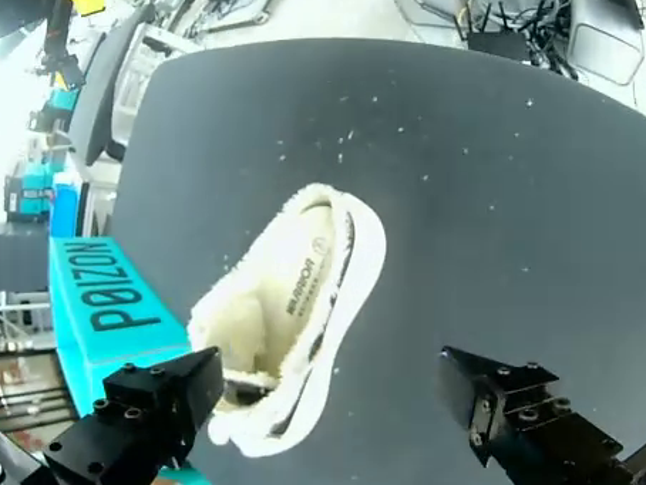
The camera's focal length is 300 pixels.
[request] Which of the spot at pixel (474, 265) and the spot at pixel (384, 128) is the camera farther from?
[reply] the spot at pixel (384, 128)
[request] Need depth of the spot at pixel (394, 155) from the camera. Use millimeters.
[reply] 221 mm
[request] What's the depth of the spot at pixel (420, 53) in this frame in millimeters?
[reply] 208 mm
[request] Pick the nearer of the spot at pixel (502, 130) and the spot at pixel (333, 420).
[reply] the spot at pixel (502, 130)
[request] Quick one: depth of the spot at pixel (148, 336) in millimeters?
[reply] 320 mm
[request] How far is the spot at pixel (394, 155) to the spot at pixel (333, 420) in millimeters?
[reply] 237 mm
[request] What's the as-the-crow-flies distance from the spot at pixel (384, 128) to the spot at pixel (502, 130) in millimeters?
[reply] 93 mm
